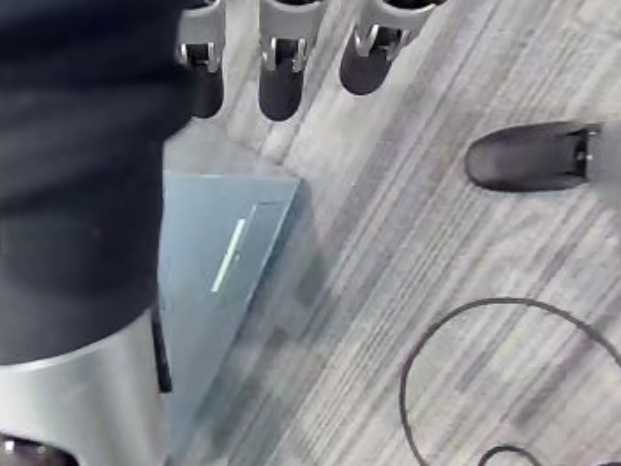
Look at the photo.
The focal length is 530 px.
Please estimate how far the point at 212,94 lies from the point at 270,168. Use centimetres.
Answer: 51.0 centimeters
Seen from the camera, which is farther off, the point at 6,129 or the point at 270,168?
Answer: the point at 270,168
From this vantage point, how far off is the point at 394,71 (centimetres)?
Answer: 63.2 centimeters
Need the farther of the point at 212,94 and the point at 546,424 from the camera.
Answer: the point at 546,424
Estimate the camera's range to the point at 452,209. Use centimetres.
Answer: 63.0 centimeters
